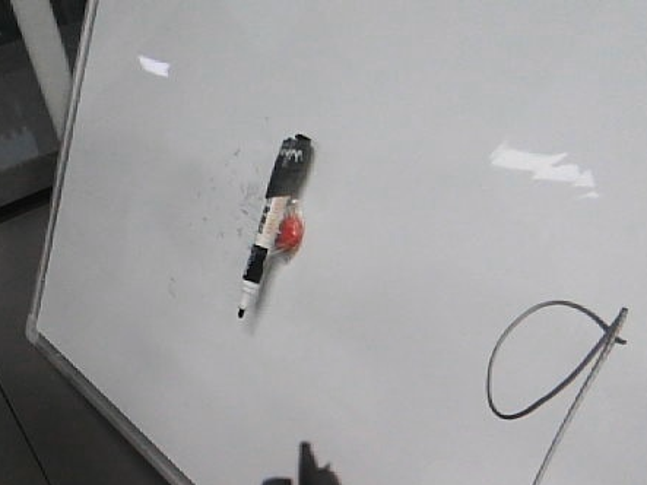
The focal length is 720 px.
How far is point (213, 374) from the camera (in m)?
0.618
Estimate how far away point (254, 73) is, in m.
0.560
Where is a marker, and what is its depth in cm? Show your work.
Position in the image: (292, 161)
Edges: (240, 318), (301, 135)
Size in the image = sqrt((301 - 240)**2 + (318 - 135)**2) = 193 px
Real size ~ 14.7 cm
Depth = focal length * real size / size in the image = 720 * 14.7 / 193 = 54.8 cm
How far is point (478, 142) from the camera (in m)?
0.424
